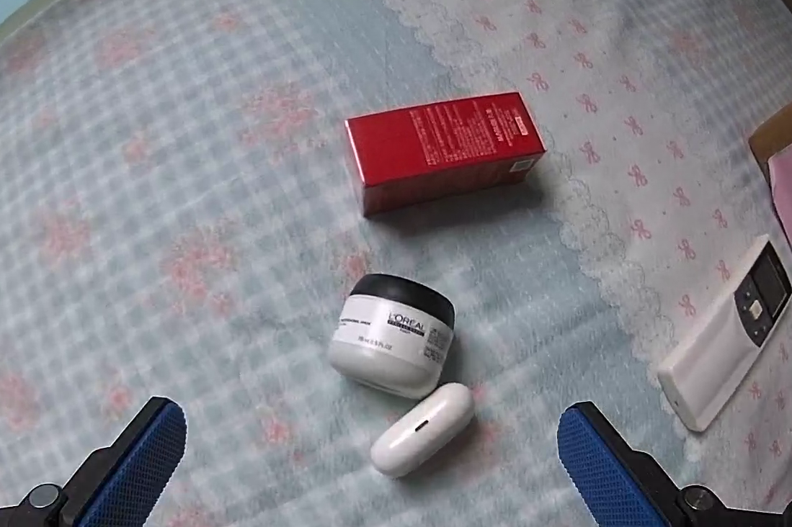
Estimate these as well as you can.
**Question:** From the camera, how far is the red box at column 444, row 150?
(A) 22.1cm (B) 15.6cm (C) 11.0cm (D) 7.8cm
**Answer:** (A) 22.1cm

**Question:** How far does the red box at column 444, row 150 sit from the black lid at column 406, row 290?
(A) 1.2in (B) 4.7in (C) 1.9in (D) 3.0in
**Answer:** (D) 3.0in

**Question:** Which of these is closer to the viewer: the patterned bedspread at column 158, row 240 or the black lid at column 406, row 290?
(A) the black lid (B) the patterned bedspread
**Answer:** (A) the black lid

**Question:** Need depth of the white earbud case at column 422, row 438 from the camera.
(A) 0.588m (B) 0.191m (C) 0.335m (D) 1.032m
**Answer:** (B) 0.191m

